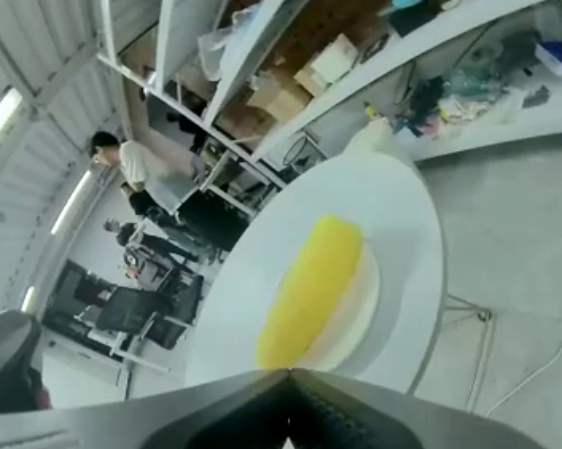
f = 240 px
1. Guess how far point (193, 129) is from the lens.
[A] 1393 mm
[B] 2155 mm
B
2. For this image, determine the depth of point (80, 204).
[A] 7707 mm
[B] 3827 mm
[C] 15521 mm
B
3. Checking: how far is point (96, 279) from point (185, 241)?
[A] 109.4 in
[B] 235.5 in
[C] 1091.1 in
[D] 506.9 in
A
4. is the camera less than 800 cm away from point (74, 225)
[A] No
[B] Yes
B
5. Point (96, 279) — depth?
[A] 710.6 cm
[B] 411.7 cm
B
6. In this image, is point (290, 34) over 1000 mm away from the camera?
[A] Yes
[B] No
A
